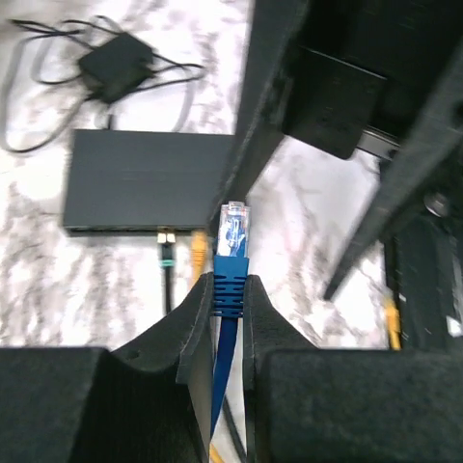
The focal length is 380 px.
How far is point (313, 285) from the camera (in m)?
0.349
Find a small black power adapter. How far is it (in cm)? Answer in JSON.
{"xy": [120, 65], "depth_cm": 37.9}
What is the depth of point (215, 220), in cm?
16.4
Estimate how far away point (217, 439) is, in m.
0.284
